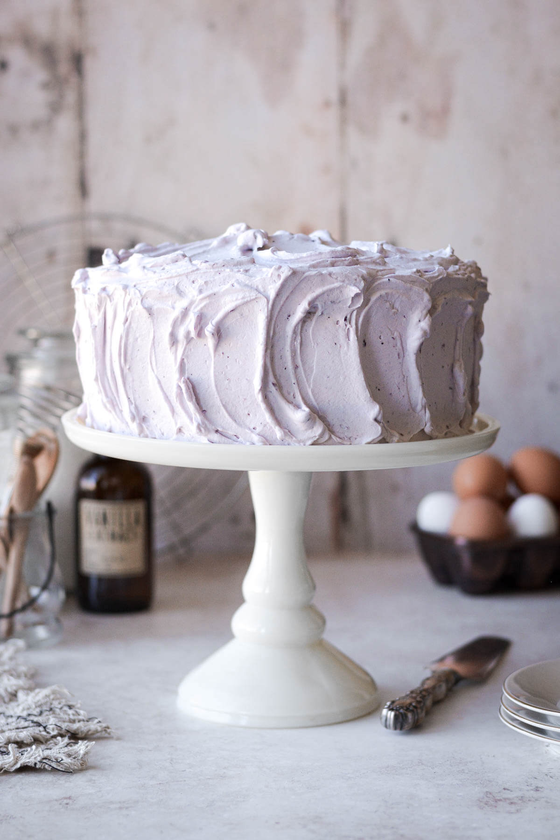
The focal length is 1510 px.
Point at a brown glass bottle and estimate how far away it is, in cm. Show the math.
Pixel: (114, 536)
Edges: (112, 458), (116, 612)
Size in the image = sqrt((116 - 112)**2 + (612 - 458)**2) = 154 px
Real size ~ 10.4 cm
Depth = focal length * real size / size in the image = 1510 * 10.4 / 154 = 102.0 cm
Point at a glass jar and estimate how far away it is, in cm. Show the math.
Pixel: (61, 380)
Edges: (41, 329), (74, 586)
Size in the image = sqrt((74 - 41)**2 + (586 - 329)**2) = 259 px
Real size ~ 18.1 cm
Depth = focal length * real size / size in the image = 1510 * 18.1 / 259 = 105.5 cm
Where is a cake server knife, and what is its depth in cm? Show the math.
Pixel: (443, 681)
Edges: (383, 725), (507, 639)
Size in the image = sqrt((507 - 383)**2 + (725 - 639)**2) = 151 px
Real size ~ 8.7 cm
Depth = focal length * real size / size in the image = 1510 * 8.7 / 151 = 87.0 cm
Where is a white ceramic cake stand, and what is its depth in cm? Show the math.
Pixel: (280, 579)
Edges: (274, 726), (283, 448)
Size in the image = sqrt((283 - 274)**2 + (726 - 448)**2) = 278 px
Real size ~ 15.6 cm
Depth = focal length * real size / size in the image = 1510 * 15.6 / 278 = 84.7 cm
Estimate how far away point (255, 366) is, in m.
0.77
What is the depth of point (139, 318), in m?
0.79
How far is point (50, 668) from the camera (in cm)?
91.9
